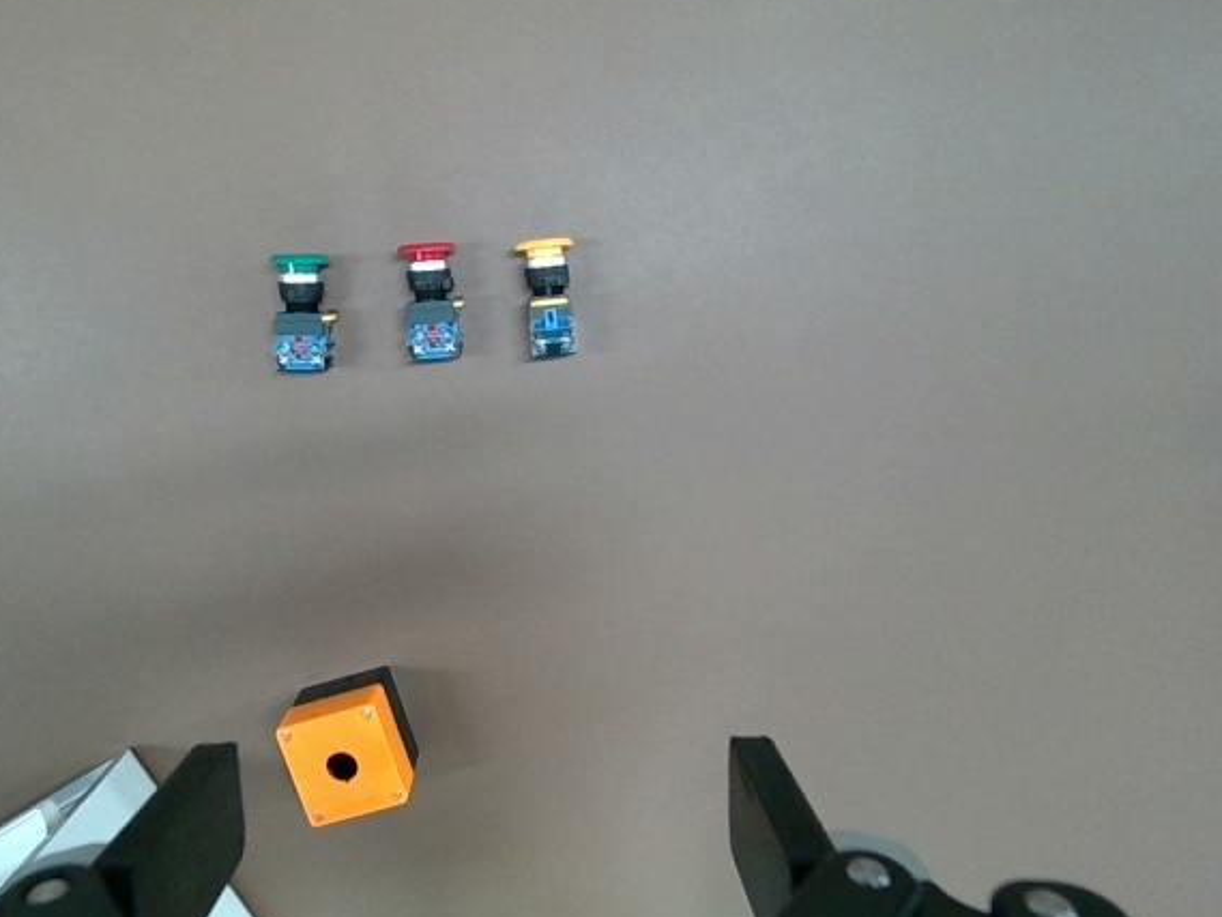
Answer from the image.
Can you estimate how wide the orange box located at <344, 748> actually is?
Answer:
3.3 in
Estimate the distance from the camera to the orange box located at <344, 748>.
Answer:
22.4 in
